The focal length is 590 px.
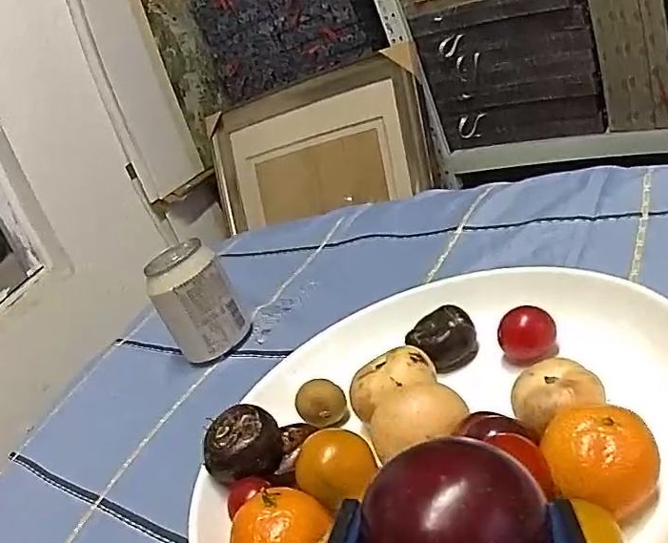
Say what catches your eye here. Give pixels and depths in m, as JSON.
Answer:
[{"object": "dark red plum", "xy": [456, 533], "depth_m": 0.091}]

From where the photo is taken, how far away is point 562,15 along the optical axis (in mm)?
1095

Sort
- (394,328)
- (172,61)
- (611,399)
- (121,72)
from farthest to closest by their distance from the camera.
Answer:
1. (172,61)
2. (121,72)
3. (394,328)
4. (611,399)

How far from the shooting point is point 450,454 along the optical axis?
0.104 m

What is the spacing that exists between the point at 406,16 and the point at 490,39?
208 mm

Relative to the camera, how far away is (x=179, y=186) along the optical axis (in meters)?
1.626

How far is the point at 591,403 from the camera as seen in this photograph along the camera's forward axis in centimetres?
22.5

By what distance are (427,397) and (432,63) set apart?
1196 mm

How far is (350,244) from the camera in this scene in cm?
56.8

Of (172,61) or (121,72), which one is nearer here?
(121,72)

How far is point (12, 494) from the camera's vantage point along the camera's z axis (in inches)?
16.56

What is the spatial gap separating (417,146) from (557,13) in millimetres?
434

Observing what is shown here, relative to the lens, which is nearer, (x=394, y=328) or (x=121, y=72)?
(x=394, y=328)

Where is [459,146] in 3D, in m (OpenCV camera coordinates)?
(0.292, -0.307, 1.375)

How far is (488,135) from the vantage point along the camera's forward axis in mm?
1326

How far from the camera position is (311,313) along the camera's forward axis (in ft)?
1.573

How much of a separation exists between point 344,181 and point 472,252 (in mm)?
977

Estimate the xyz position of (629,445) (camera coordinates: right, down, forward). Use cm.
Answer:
(10.4, 6.0, 18.3)
